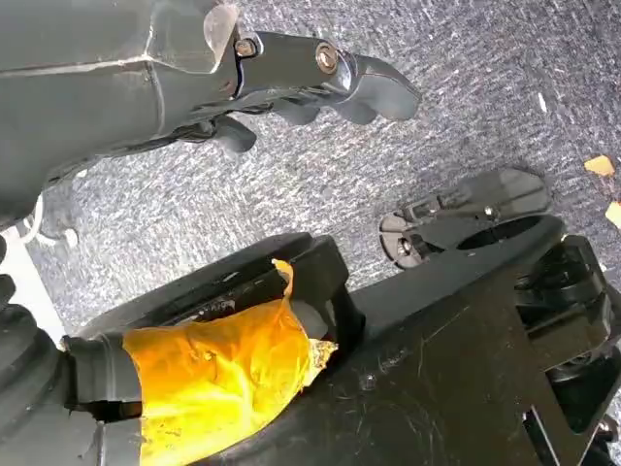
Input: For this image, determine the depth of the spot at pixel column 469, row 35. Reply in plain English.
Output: Judging by eye, the spot at pixel column 469, row 35 is 35.4 cm from the camera.
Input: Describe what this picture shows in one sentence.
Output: Dark robot parts, including a mechanical hand and a piece wrapped in orange tape, are seen above a speckled grey carpet.
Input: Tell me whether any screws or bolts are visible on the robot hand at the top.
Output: Yes, there are round metal fasteners at the joints of its finger.
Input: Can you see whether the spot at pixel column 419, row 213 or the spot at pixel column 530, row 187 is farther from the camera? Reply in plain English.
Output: Comparing the spot at pixel column 530, row 187 and the spot at pixel column 419, row 213, the more distant object is the spot at pixel column 419, row 213.
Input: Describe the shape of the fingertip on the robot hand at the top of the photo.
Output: It is rounded and slightly tapered.
